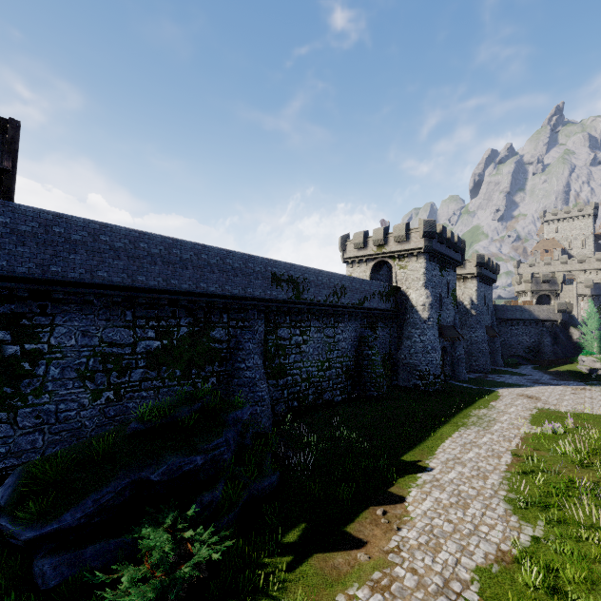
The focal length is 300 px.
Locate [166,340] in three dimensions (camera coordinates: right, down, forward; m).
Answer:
(-6.53, 1.99, 14.89)

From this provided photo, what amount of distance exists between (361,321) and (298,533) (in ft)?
65.8

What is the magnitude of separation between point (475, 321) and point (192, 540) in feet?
156

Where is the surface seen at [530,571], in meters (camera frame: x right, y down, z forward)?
(5.83, 6.90, 7.72)

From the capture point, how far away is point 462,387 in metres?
31.6

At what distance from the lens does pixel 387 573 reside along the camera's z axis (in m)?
7.70

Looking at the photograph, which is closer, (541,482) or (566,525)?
(566,525)

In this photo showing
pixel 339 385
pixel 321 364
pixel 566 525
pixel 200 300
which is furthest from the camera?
pixel 339 385

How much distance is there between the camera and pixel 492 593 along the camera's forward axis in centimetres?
737

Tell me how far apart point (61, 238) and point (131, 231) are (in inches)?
100

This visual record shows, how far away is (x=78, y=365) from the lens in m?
12.3

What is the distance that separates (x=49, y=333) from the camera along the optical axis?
1167 cm

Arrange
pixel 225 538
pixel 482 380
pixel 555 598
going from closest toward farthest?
pixel 555 598 < pixel 225 538 < pixel 482 380

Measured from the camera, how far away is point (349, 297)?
25483mm

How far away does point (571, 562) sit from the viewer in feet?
26.1

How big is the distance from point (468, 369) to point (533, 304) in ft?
90.6

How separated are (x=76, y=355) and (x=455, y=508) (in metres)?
15.3

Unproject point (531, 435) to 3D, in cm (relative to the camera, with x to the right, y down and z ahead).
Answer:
(1334, 779, 1758)

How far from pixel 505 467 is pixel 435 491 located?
4498 mm

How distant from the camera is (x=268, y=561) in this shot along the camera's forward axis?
8223 mm

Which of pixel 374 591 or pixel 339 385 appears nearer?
pixel 374 591

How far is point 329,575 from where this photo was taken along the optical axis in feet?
25.7

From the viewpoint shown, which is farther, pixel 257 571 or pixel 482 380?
pixel 482 380
